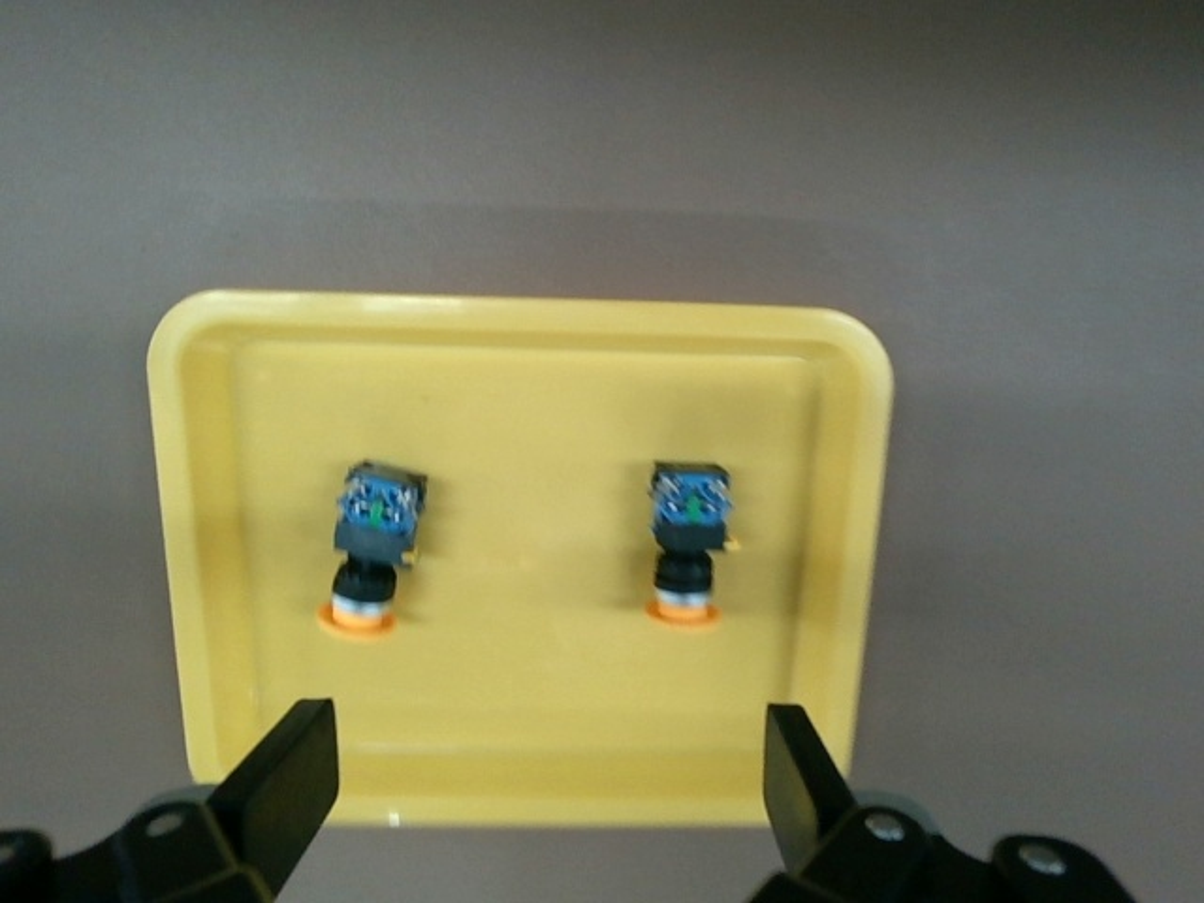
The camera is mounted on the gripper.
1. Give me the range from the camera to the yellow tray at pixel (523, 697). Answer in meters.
0.391 m
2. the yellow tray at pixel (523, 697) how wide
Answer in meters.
0.334 m
